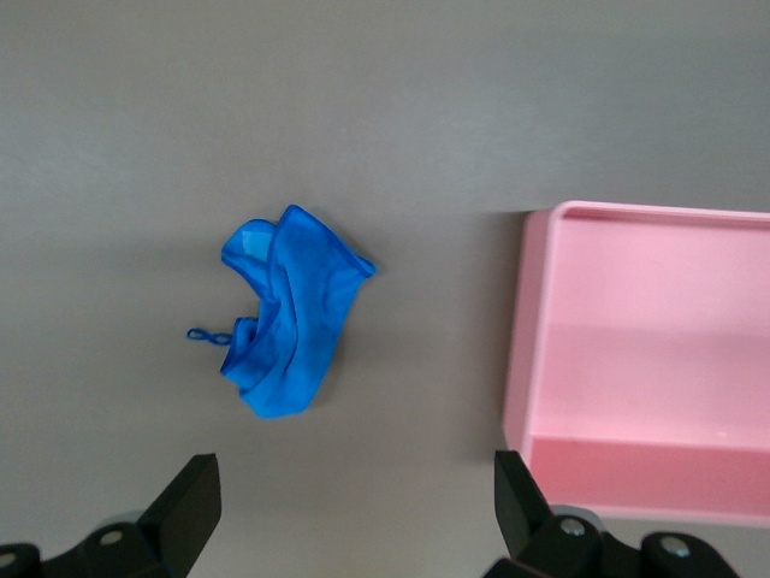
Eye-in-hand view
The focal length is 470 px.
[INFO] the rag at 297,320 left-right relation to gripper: Left
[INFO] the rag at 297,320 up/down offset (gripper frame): Up 0.005 m
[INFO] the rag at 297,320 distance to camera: 0.411 m
